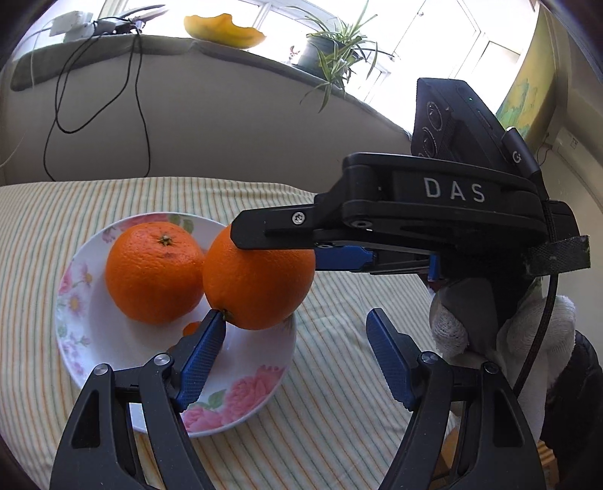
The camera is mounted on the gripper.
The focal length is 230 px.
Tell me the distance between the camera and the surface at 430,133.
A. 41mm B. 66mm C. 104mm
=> C
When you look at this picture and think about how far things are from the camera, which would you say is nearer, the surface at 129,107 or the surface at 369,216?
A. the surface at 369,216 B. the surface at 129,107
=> A
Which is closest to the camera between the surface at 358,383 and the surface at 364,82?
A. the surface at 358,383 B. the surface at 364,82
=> A
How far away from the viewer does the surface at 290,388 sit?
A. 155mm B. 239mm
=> A
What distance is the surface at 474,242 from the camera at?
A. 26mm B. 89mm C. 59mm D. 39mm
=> C
